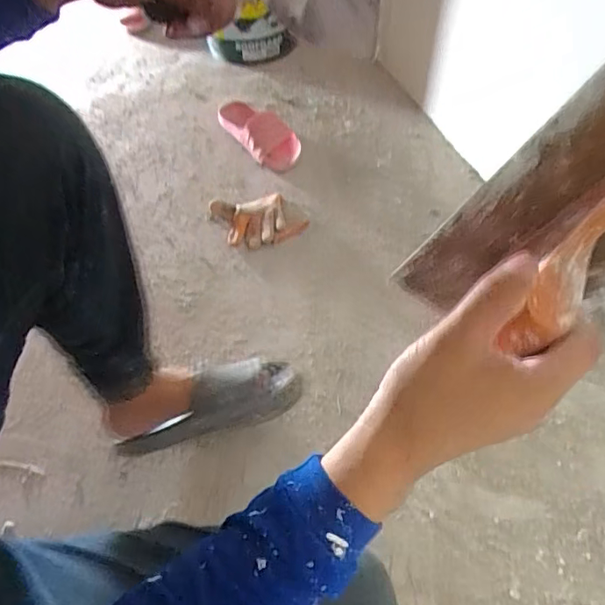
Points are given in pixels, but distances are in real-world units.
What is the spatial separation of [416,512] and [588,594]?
211 millimetres

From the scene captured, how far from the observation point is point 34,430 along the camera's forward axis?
0.791 m

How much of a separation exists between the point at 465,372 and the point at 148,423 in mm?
559

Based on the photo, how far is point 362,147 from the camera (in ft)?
3.895

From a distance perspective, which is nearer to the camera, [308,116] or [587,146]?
[587,146]

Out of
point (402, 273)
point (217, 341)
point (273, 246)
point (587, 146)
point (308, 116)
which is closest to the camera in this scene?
point (587, 146)

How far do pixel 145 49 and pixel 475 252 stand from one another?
1437 millimetres

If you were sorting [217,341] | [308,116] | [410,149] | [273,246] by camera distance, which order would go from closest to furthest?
[217,341] < [273,246] < [410,149] < [308,116]

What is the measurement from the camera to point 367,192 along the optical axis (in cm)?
107.6

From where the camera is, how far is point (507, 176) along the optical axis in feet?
0.954

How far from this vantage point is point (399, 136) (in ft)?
3.663

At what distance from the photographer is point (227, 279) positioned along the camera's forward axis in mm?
957

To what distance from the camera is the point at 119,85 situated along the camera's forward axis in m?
1.357

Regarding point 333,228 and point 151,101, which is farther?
point 151,101

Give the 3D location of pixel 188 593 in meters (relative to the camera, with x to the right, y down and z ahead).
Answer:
(-0.057, 0.145, 0.259)

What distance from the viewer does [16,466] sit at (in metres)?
0.768

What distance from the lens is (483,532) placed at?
660mm

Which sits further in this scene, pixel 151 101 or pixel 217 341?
pixel 151 101

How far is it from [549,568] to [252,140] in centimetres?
94.4

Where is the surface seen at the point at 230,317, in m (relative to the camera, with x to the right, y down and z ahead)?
(-0.123, 0.026, 0.887)

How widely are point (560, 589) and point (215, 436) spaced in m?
0.461

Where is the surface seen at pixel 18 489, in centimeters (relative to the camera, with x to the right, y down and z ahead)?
(-40.6, 26.8, 74.7)

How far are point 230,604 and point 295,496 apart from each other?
57 millimetres
